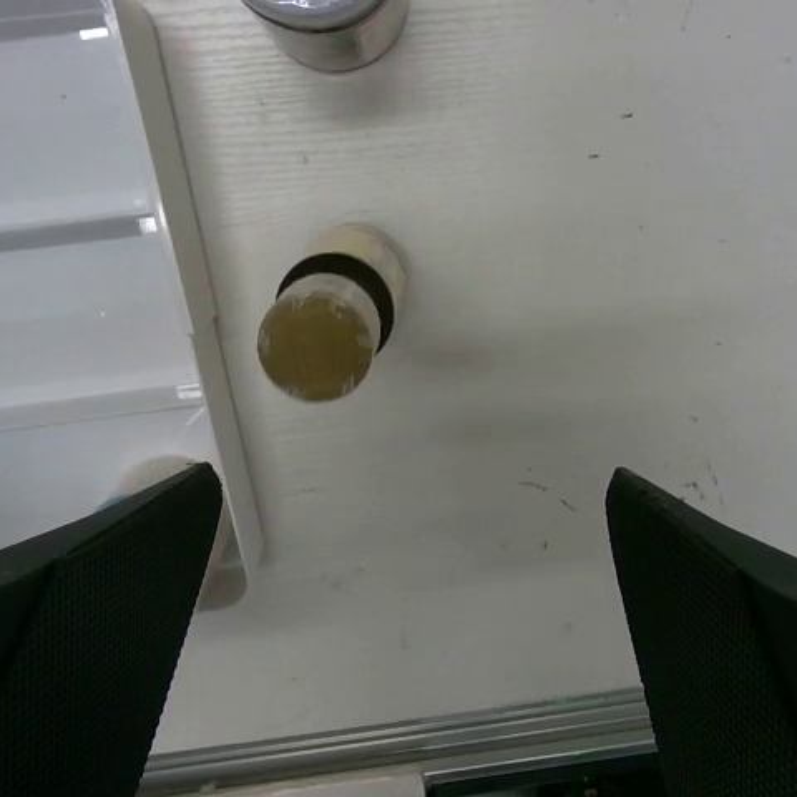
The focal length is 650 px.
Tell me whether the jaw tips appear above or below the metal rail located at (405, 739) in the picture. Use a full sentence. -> The jaw tips appear above the metal rail located at (405, 739) in the picture.
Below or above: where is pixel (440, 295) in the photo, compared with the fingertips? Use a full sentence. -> In the photo, pixel (440, 295) is above the fingertips.
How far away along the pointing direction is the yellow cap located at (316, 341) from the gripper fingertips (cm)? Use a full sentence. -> The forward distance from the fingertips along the gripper's axis to the yellow cap located at (316, 341) is 2.8 centimeters.
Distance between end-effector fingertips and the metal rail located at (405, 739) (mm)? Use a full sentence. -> Right now, the metal rail located at (405, 739) is 301 millimeters from the gripper tips.
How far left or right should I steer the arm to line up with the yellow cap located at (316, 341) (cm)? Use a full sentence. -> Lining my fingers up with the yellow cap located at (316, 341) takes a sideways move of 2.3 centimeters left.
